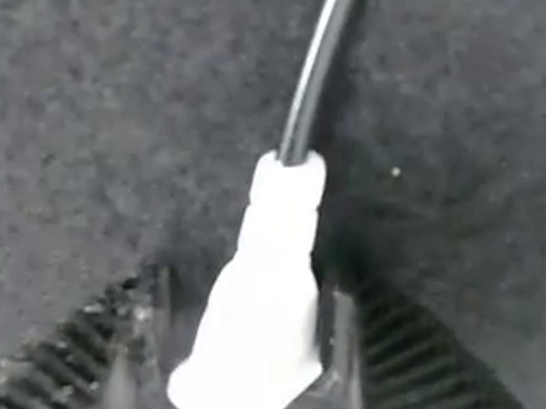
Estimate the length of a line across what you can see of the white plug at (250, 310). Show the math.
Actual size ≈ 1.7 cm
Endpoints: (210, 294), (317, 338)
Apparent size = sqrt((317 - 210)^2 + (338 - 294)^2) = 116 px
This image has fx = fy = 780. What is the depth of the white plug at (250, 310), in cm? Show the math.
Distance from the camera = focal length * actual size / apparent size = 780 * 1.7 / 116 = 11.4 cm
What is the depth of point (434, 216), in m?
0.105
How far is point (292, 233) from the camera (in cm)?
10.2
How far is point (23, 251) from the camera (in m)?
0.118
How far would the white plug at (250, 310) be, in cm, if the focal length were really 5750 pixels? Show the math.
Distance from the camera = focal length * actual size / apparent size = 5750 * 1.7 / 116 = 84.3 cm
